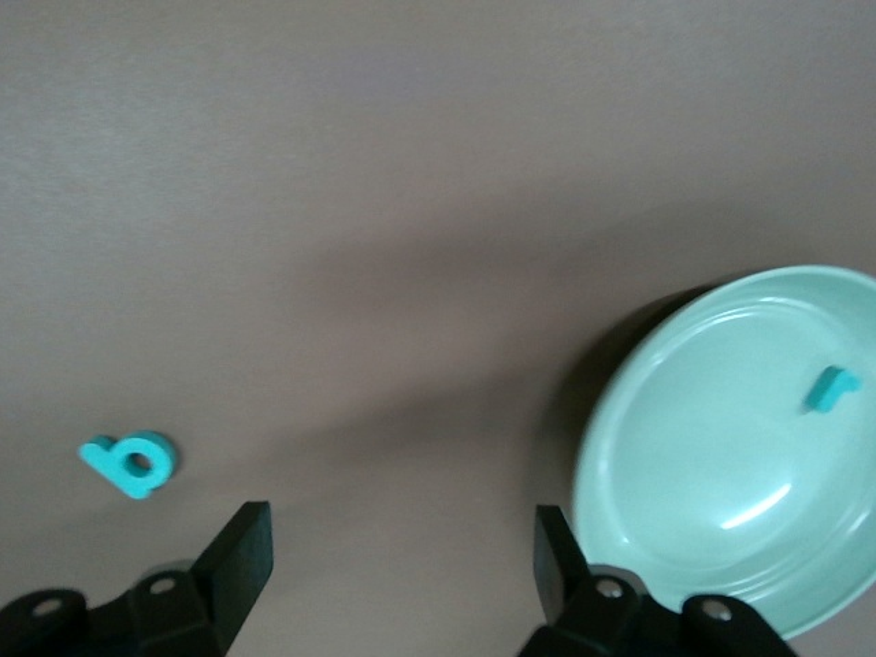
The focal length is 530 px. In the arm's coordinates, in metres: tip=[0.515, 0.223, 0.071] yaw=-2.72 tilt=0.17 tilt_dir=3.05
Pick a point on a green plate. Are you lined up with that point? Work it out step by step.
Green plate: at (726, 479)
Spot straight below the gripper: (390, 430)
Offset right in the picture ≈ 0.170 m
Offset up in the picture ≈ -0.040 m
Picture right, in the arm's axes = (cos(yaw), sin(yaw)) = (cos(-2.72), sin(-2.72)) = (-0.912, -0.409)
Picture up, in the arm's axes = (-sin(yaw), cos(yaw)) = (0.409, -0.912)
Move = offset right × picture right + offset up × picture up = 0.170 × (-0.912, -0.409) + (-0.040) × (0.409, -0.912) = (-0.171, -0.033) m
Target = tip + move = (0.515, 0.223) + (-0.171, -0.033) = (0.344, 0.190) m
Distance to move = √((-0.171)² + (-0.033)²) = 0.174 m
Lined up (within 0.02 m)? 0.174 ≥ 0.02, so no
